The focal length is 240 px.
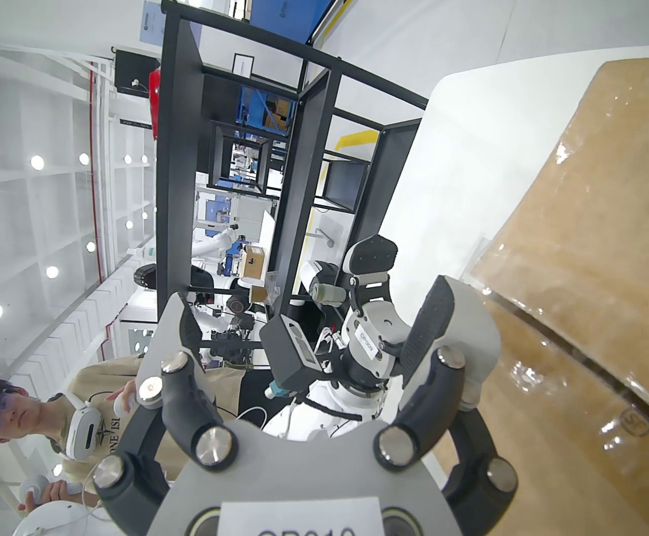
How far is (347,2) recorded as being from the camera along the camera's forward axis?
2426 mm

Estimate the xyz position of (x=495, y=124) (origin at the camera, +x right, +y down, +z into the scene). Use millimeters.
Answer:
(252, -200, 321)

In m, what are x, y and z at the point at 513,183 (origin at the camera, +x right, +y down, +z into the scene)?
(0.251, -0.106, 0.293)

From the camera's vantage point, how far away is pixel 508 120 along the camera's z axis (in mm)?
303

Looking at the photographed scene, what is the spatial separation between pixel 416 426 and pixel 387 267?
21.3 cm

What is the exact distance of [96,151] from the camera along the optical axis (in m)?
3.92

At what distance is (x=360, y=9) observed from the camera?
6.966 feet

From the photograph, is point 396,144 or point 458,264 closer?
point 458,264

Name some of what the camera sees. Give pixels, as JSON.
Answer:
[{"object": "box", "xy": [583, 244]}]

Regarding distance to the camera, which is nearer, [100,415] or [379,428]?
[379,428]

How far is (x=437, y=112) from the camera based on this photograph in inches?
16.88

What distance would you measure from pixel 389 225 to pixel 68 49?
4821 mm

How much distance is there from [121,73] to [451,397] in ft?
15.44

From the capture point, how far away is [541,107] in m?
0.26

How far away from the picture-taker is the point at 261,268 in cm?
193.3

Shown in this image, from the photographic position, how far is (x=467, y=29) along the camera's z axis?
3.465ft

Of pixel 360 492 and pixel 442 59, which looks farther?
pixel 442 59

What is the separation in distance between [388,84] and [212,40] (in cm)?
385.2
